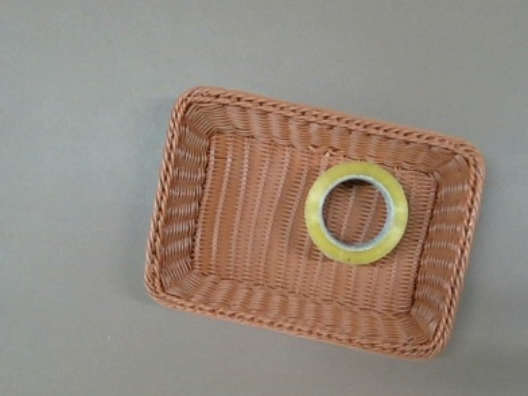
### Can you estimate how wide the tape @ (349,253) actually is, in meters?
About 0.112 m across.

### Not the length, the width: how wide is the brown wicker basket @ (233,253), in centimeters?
Best guess: 24.3 cm.

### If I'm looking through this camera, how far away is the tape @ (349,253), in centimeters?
The tape @ (349,253) sits about 57.3 cm away.

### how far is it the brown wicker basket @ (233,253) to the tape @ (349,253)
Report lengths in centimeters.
Close to 14.6 cm.

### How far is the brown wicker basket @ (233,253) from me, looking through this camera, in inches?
Roughly 24.8 in from the viewpoint.

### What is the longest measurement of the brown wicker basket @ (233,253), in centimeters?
Approximately 34.2 cm.

